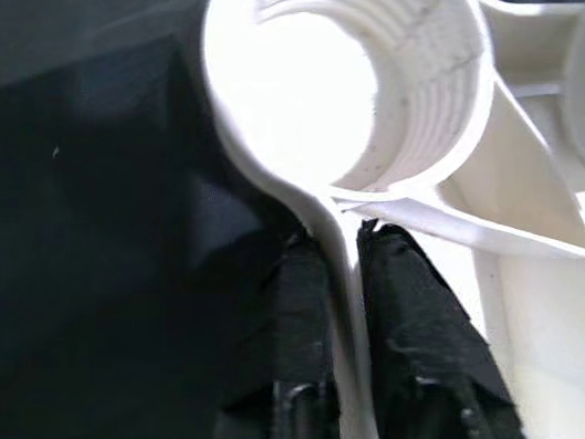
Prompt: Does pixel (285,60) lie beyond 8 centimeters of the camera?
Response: yes

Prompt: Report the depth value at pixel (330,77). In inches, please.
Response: 5.4

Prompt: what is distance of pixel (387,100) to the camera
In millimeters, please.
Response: 137

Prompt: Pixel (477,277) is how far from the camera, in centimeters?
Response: 16.4

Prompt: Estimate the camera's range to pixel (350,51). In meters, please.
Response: 0.138

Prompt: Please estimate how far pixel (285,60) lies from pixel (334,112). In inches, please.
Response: 0.8

